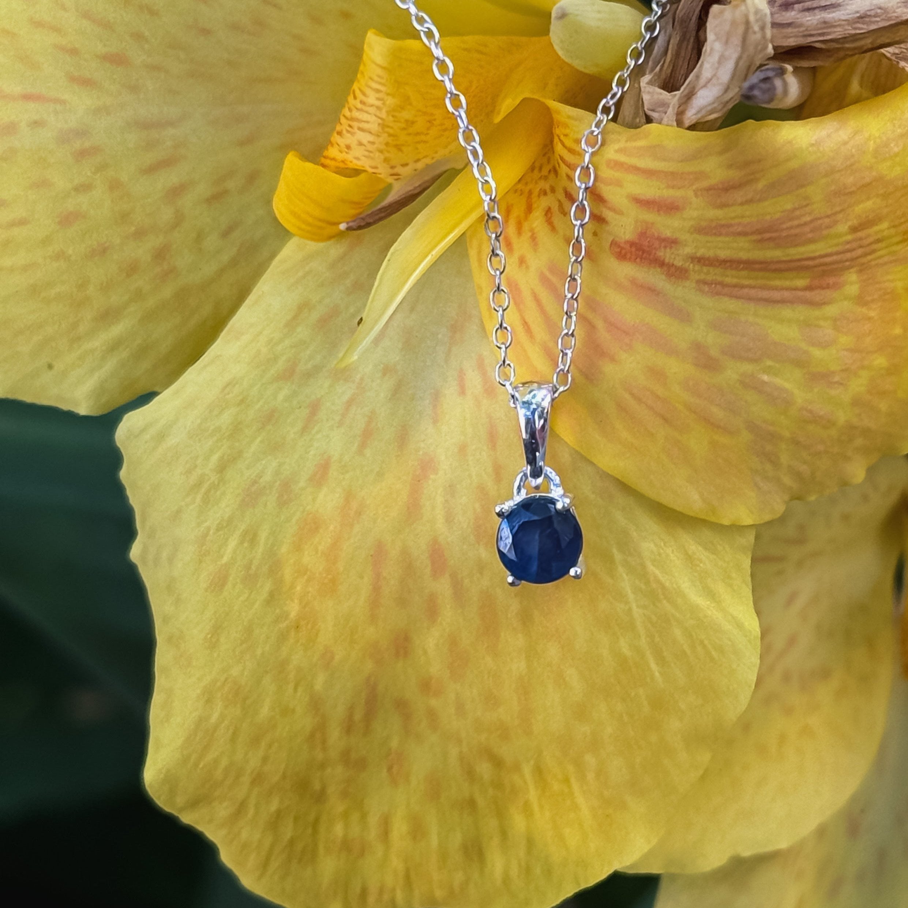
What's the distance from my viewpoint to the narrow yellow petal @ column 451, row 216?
The narrow yellow petal @ column 451, row 216 has a depth from the camera of 10.6 cm.

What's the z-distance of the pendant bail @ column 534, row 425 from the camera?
The estimated depth of the pendant bail @ column 534, row 425 from the camera is 10.5 cm.

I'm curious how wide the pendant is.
Side to side, the width of the pendant is about 0.5 cm.

